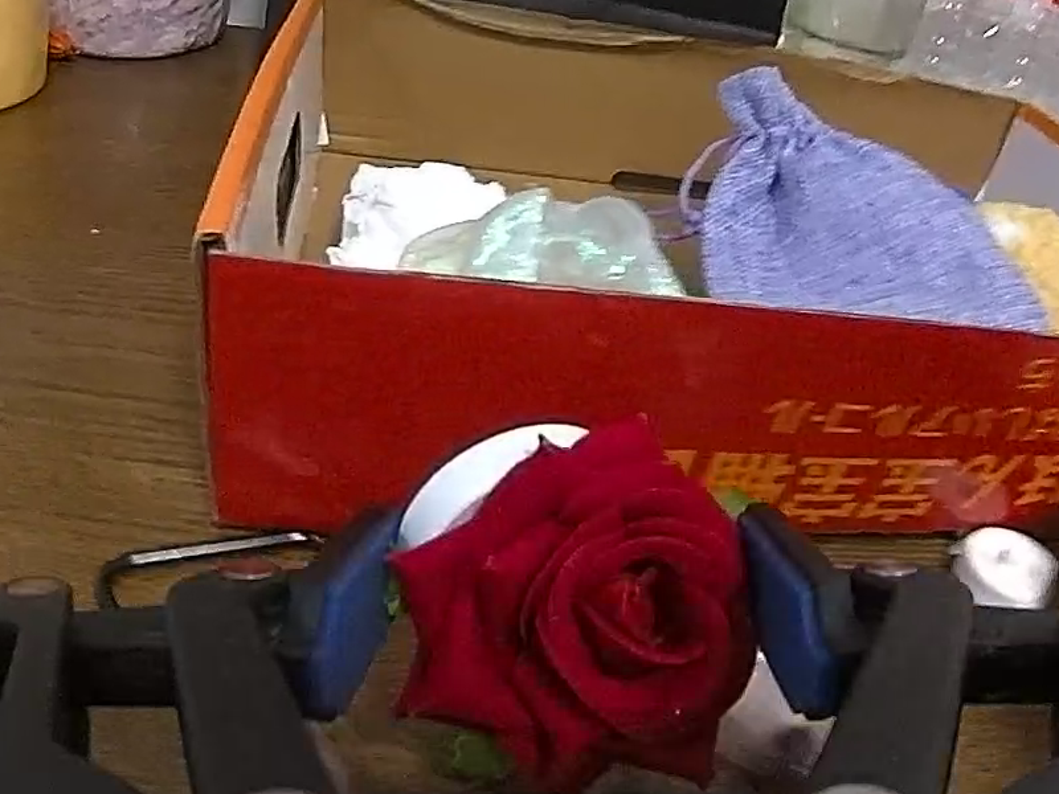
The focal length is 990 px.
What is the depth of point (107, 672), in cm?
8.7
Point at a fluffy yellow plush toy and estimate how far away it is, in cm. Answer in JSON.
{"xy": [1053, 253], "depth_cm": 30.2}
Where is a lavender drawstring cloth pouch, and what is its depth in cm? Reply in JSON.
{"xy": [817, 217], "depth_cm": 30.8}
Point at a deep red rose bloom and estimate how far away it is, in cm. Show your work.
Position in the image: (581, 618)
Opposite edges: (413, 620), (746, 595)
Apparent size = √((746 - 413)² + (620 - 595)²) = 334 px
Physical size ≈ 4.5 cm
Distance from the camera = focal length · physical size / apparent size = 990 · 4.5 / 334 = 13.3 cm
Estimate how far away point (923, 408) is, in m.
0.21
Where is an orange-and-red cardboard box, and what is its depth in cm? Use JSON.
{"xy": [339, 379], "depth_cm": 18.8}
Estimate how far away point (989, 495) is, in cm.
23.8
